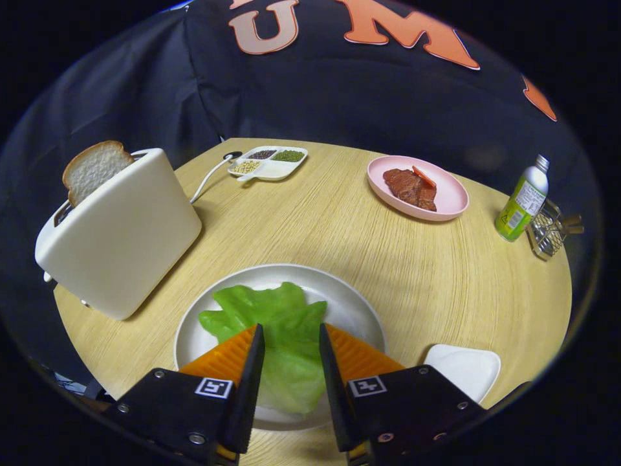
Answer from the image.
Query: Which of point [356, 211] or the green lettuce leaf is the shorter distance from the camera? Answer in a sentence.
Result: The green lettuce leaf is in front.
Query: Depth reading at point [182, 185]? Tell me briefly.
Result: Looks like 43.8 centimetres.
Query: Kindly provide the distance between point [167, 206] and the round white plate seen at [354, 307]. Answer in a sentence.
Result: That's roughly 24.6 centimetres.
